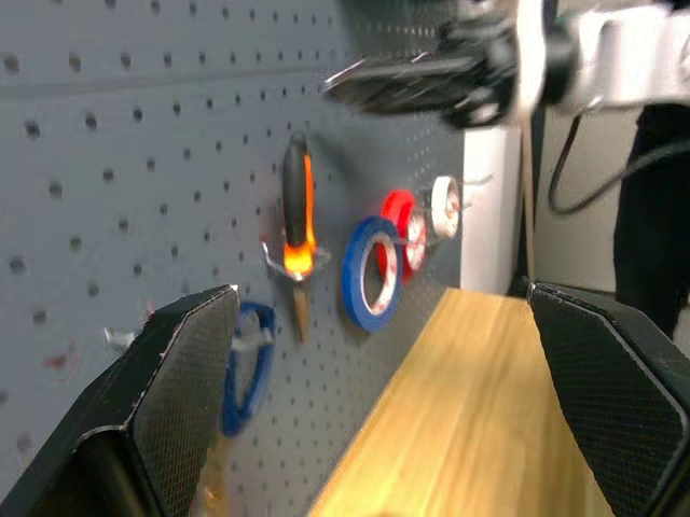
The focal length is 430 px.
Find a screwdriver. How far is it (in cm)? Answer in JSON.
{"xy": [298, 180], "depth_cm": 28.4}
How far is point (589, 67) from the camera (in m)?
0.273
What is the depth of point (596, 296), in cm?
8.6
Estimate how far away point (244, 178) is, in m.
0.284
